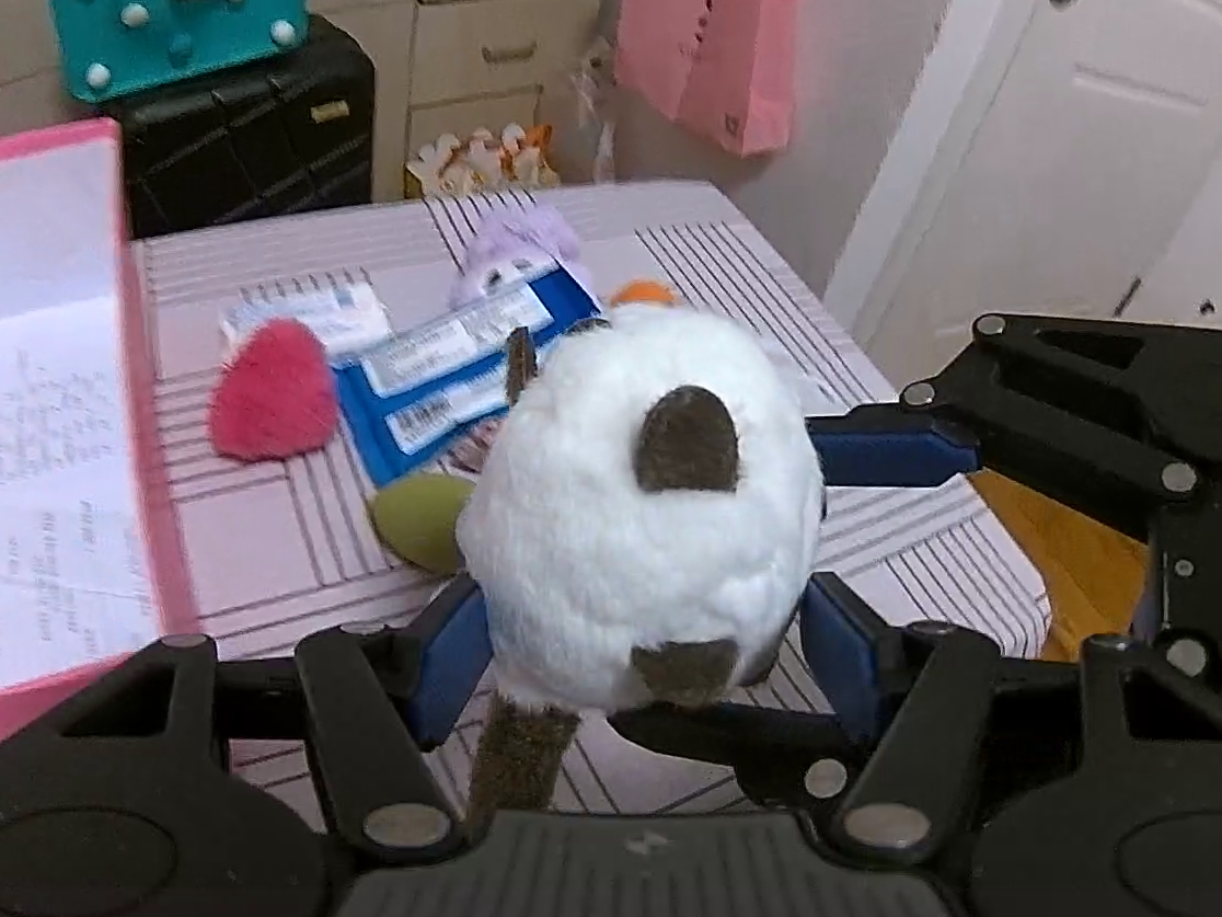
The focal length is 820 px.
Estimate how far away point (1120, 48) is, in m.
0.914
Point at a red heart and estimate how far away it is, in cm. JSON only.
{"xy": [276, 407], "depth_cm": 32.4}
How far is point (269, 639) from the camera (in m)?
0.282
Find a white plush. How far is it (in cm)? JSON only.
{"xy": [586, 564], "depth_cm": 12.5}
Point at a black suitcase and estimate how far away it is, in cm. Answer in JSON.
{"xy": [276, 134], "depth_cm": 85.7}
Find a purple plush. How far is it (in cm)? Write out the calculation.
Location: (512, 243)
Edges: (463, 260), (580, 246)
Size in the image = sqrt((580 - 463)**2 + (260 - 246)**2) = 118 px
Actual size ~ 6.4 cm
Distance from the camera = focal length * actual size / size in the image = 820 * 6.4 / 118 = 44.5 cm
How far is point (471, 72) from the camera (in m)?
1.224
